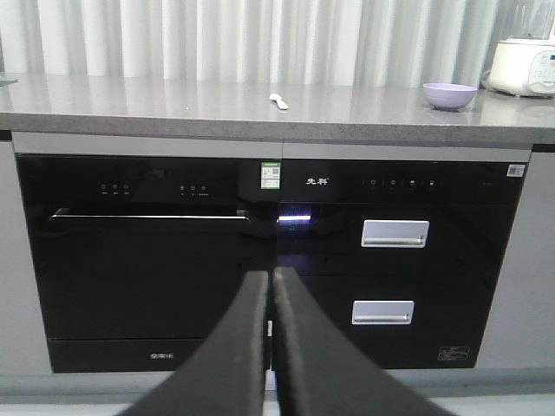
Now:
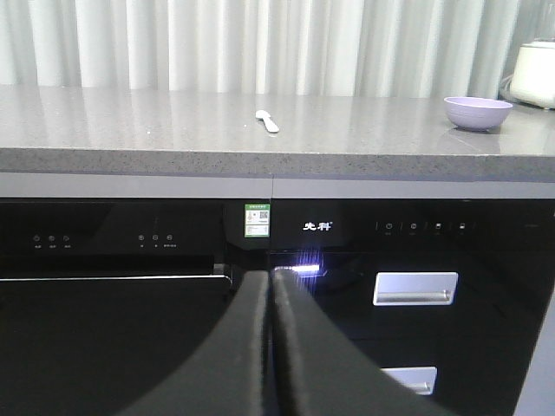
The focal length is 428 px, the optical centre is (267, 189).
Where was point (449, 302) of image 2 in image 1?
[423, 245]
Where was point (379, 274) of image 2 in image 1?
[366, 221]
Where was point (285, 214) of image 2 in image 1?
[292, 171]
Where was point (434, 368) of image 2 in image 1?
[412, 302]
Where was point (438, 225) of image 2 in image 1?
[412, 182]
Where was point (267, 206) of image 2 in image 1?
[278, 164]
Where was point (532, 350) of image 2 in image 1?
[494, 289]
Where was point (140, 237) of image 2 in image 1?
[181, 187]
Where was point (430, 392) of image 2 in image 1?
[409, 322]
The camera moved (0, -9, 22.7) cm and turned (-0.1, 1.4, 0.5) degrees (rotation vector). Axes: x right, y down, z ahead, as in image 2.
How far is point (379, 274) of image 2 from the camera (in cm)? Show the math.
Match in image 1: (366, 221)
Lens distortion: small
Corrected for the turn = (366, 221) rotated by (0.1, -1.4, -0.5) degrees = (355, 219)
Parallax in y = 219 - 274 = -55 px
Pixels from centre = 219 - 189 = 30 px
Depth = (focal length * move down - pixels from centre * move ahead) / parallax = (428 * (-9) - 30 * 22.7) / (-55) = (-3852 - 681) / (-55) = -4533 / (-55) = 82.4 cm
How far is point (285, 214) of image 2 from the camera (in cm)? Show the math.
Match in image 1: (292, 171)
Lens distortion: small
Corrected for the turn = (292, 171) rotated by (0.1, -1.4, -0.5) degrees = (281, 170)
Parallax in y = 170 - 214 = -44 px
Pixels from centre = 170 - 189 = -19 px
Depth = (focal length * move down - pixels from centre * move ahead) / parallax = (428 * (-9) - (-19) * 22.7) / (-44) = (-3852 - (-431.3)) / (-44) = -3420.7 / (-44) = 77.7 cm
